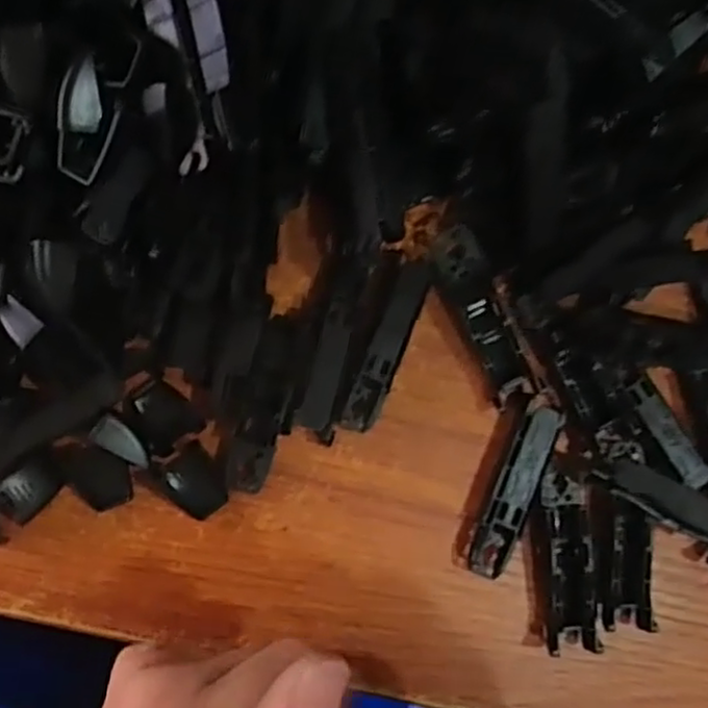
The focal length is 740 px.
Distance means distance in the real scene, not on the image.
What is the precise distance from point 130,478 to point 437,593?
0.113 m

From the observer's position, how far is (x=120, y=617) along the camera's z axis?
0.781 ft

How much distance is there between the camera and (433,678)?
0.253 metres

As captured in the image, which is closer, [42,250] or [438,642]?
[42,250]

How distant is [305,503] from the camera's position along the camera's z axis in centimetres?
25.3

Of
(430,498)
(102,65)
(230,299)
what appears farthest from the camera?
(430,498)

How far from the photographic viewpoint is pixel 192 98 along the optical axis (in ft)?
0.673

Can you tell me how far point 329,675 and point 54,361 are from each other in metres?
0.123

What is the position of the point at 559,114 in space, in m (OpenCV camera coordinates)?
(0.064, -0.075, 0.236)

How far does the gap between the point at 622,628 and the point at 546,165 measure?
167 mm

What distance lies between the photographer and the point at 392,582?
255 mm

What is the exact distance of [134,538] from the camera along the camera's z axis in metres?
0.242

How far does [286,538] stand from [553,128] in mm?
160

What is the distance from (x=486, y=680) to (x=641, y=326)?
0.463ft

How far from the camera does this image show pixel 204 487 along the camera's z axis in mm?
245

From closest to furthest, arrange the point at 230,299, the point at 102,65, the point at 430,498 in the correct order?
the point at 102,65 < the point at 230,299 < the point at 430,498

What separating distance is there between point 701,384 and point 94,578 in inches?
8.87

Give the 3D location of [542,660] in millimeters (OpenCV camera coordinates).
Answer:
(67, 109, 259)

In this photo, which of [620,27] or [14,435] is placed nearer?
[14,435]

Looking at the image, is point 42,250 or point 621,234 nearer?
point 42,250

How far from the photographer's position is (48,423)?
8.87 inches

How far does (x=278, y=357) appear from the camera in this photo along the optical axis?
259 mm

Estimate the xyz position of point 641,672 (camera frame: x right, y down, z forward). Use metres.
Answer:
(0.104, 0.116, 0.267)
